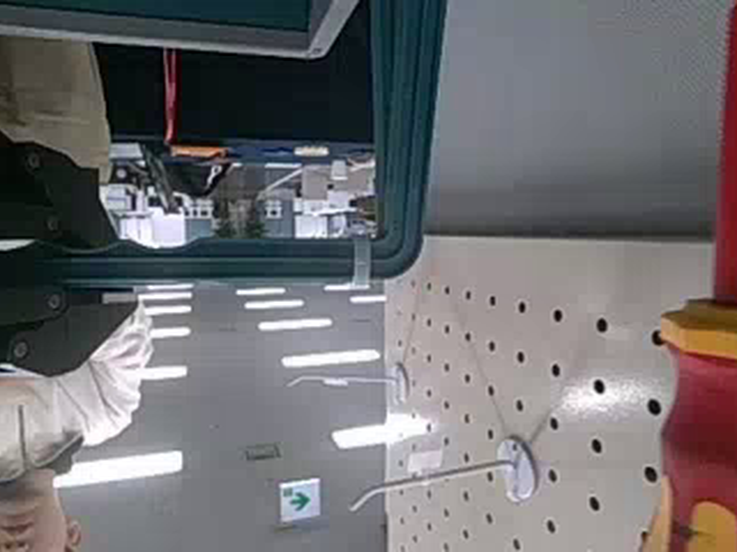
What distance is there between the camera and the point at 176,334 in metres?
4.113

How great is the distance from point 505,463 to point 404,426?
175mm

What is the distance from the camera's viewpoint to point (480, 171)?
14.73 inches

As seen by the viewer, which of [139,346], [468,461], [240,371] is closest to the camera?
[468,461]

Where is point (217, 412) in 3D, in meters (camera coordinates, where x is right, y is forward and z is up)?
(-1.091, 3.537, -0.992)

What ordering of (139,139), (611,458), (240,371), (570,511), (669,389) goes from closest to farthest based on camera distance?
(669,389), (611,458), (570,511), (139,139), (240,371)

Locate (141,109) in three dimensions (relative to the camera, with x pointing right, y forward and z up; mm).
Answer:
(-637, 1368, 469)

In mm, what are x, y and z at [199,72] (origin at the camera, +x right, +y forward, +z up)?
(-492, 1427, 593)

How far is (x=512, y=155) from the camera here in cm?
33.6

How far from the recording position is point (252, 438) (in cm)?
339.2

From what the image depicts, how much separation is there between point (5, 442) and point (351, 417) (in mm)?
2916

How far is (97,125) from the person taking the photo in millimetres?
873

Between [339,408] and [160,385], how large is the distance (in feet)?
4.469

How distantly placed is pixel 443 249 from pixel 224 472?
3.207 metres

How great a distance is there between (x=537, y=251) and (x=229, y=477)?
129.31 inches

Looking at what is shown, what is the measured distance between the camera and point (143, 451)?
3.197m

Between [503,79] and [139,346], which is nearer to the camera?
[503,79]

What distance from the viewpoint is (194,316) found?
4.336 meters

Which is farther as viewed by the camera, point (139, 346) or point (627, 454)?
point (139, 346)

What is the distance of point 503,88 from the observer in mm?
342

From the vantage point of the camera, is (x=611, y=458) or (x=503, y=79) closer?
(x=611, y=458)

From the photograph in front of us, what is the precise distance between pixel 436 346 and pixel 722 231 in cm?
30.1

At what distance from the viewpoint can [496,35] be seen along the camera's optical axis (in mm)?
347
